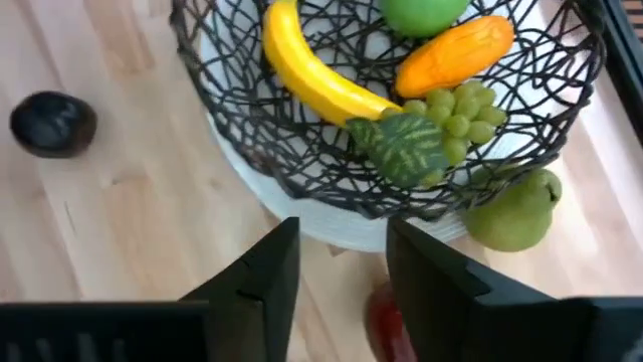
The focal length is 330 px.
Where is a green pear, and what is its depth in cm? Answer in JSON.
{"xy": [507, 224], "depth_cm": 26.7}
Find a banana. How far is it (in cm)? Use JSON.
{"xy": [336, 97], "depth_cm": 27.4}
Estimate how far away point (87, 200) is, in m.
0.300
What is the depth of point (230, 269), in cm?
7.1
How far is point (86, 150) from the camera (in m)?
0.303
